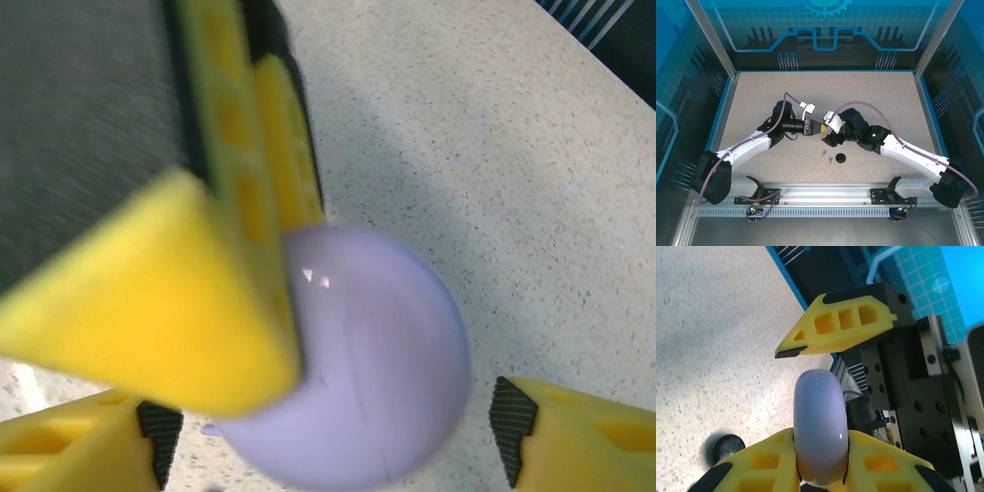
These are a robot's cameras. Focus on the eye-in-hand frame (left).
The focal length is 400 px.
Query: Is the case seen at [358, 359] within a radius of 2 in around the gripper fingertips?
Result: yes
